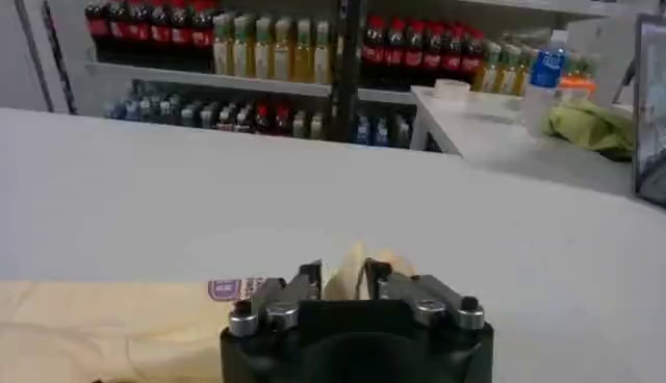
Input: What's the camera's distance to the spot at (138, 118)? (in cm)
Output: 131.7
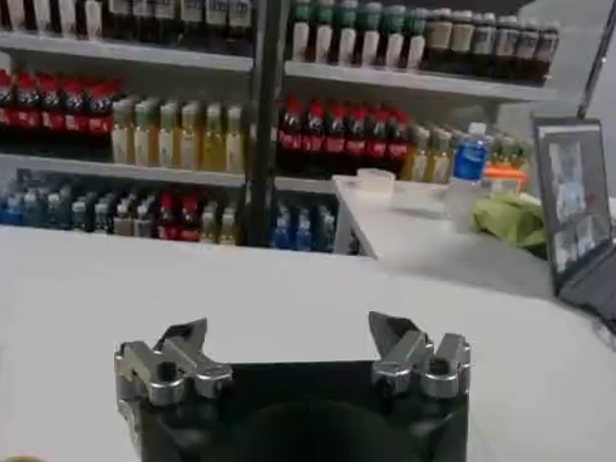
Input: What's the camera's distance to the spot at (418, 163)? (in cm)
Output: 142.2
